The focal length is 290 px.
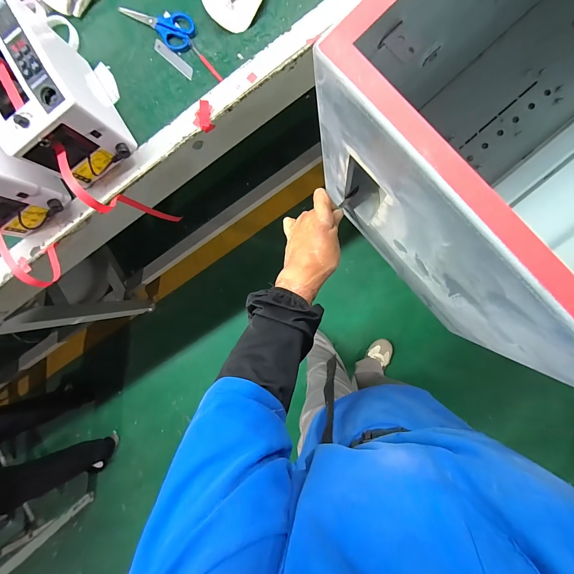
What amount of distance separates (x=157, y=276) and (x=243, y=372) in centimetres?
108.0

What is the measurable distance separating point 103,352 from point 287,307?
1317mm

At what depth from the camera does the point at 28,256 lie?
0.56 meters

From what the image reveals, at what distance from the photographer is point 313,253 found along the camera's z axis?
0.35m

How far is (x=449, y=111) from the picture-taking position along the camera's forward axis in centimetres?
44.4

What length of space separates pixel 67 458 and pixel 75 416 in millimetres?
261

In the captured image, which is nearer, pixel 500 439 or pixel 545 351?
pixel 545 351

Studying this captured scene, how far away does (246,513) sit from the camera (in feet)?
0.62

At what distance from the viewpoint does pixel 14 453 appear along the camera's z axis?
135.6 cm

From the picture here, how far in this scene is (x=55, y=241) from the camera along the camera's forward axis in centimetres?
54.8

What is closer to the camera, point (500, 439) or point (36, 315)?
point (36, 315)

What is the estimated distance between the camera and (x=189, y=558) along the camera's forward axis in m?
0.17

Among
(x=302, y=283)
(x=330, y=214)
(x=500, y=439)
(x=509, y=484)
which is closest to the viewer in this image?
(x=509, y=484)

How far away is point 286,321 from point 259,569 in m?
0.19

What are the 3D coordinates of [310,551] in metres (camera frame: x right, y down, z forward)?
(0.015, 0.165, 0.179)

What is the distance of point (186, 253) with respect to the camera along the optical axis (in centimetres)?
124.1

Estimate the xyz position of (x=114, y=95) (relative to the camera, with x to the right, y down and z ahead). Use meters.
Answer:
(-0.324, -0.361, 0.541)

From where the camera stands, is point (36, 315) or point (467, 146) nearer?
point (467, 146)

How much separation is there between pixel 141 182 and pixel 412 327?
1.00 metres

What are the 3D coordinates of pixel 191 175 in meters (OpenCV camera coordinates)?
(-0.202, -0.238, 0.611)

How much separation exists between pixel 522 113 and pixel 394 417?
49.2cm

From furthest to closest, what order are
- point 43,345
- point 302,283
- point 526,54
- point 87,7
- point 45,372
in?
point 45,372 > point 43,345 > point 87,7 > point 526,54 > point 302,283

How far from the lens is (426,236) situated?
0.25 meters
